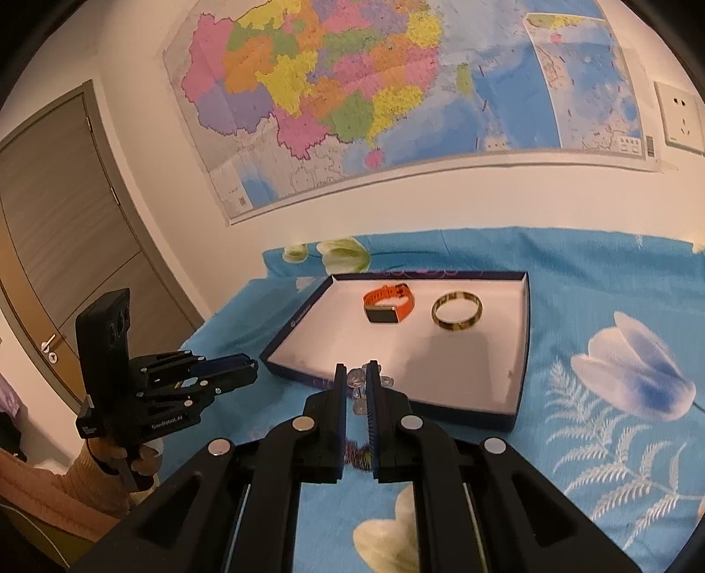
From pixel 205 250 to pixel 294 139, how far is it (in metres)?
0.683

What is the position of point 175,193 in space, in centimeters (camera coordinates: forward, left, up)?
(77.3, 65.7, 41.1)

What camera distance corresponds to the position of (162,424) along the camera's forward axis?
0.473 ft

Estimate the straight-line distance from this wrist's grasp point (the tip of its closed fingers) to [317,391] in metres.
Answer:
0.181

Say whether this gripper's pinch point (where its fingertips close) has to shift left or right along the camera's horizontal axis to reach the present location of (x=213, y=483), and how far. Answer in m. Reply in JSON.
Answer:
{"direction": "left", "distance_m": 0.035}

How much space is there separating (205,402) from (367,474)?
5.68 inches

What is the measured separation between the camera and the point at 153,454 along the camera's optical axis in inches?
6.91

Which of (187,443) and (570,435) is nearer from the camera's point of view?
(570,435)

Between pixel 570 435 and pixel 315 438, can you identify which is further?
pixel 570 435

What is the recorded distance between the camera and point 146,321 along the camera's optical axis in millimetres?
1072

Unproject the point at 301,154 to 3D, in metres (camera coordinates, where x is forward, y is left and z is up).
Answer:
(0.436, 0.097, 0.276)

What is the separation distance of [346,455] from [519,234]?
34.8 centimetres

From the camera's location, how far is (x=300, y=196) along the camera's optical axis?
50.9cm

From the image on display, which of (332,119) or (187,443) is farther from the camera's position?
(332,119)

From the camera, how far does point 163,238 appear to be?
1.113 meters

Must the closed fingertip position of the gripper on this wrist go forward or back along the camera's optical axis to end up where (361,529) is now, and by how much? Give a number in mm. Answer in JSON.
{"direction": "forward", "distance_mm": 27}

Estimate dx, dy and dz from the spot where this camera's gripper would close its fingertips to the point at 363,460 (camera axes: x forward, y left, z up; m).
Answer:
(0.077, -0.007, -0.097)

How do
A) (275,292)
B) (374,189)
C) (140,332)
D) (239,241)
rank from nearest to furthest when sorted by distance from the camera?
(374,189) < (275,292) < (239,241) < (140,332)

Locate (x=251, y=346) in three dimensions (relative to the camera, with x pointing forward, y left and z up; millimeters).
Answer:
(407, 164, -66)

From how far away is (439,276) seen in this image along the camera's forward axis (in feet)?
1.116

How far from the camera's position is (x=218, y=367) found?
0.224 metres

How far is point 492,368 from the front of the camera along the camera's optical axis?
0.230 m

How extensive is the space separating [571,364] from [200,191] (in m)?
0.933

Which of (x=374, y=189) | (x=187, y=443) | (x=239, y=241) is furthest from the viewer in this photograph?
(x=239, y=241)

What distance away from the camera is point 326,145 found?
39.9 centimetres

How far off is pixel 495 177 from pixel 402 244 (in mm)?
188

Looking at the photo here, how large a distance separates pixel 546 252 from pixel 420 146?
230 mm
